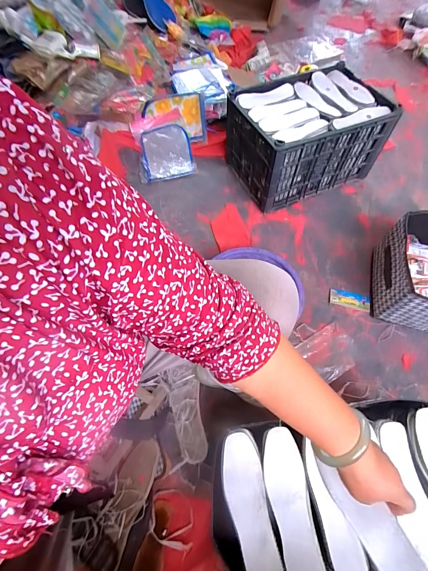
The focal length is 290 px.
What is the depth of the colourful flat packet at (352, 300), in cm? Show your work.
Opposite edges: (329, 295), (370, 304)
True span ≈ 13.3 cm
Span in the image = sqrt((370 - 329)^2 + (304 - 295)^2) = 42 px
Depth = focal length * true span / span in the image = 290 * 13.3 / 42 = 91.8 cm
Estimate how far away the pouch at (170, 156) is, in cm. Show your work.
Opposite edges: (167, 124), (167, 180)
True span ≈ 24.9 cm
Span in the image = 180 - 124 = 56 px
Depth = focal length * true span / span in the image = 290 * 24.9 / 56 = 128.9 cm
